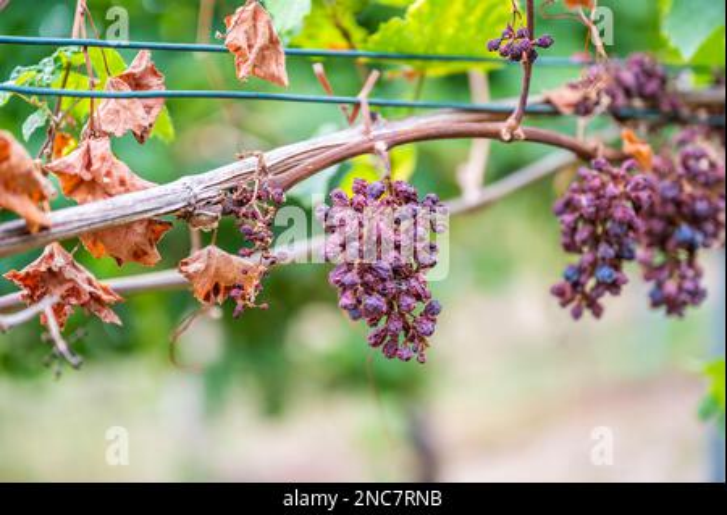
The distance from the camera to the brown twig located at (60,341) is 1.017 m.
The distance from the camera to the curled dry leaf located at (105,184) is 1.105 m.
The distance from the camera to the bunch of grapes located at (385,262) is 1.069 m.
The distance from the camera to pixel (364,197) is 1.095 m.
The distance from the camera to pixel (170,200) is 1.083 m.
